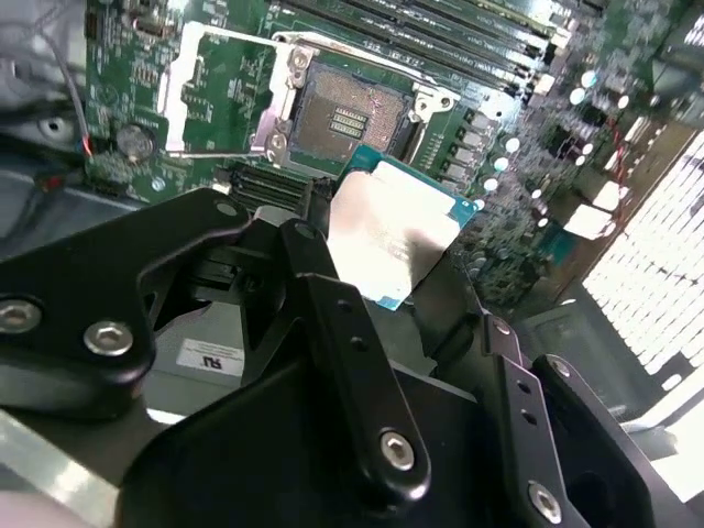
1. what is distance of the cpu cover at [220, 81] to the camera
9.3 in
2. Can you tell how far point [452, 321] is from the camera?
5.3 in
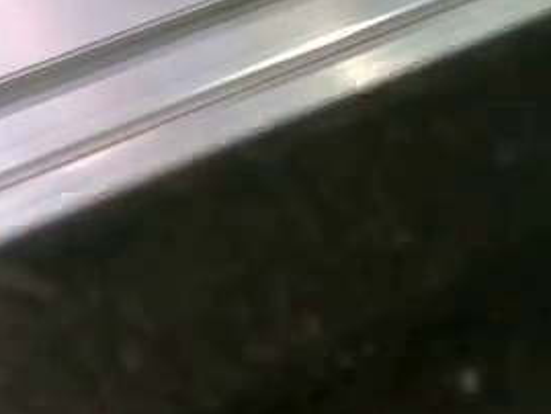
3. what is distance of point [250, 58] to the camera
8.7 in
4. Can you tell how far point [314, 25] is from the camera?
8.8 in
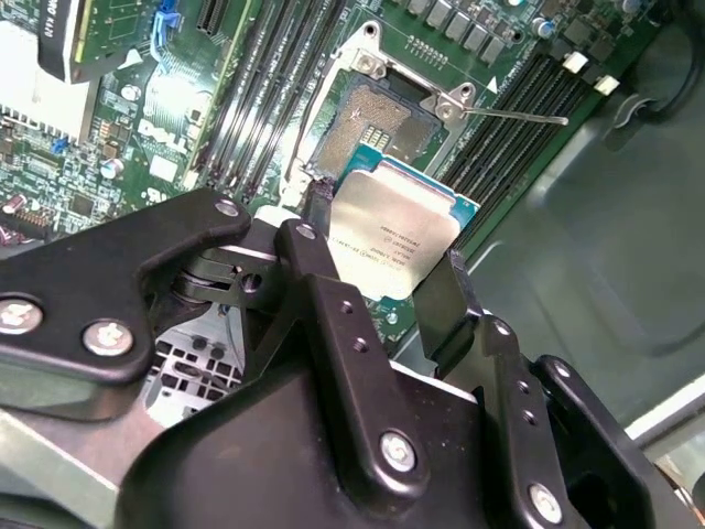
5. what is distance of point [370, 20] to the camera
7.9 in
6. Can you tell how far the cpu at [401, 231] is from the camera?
5.8 in
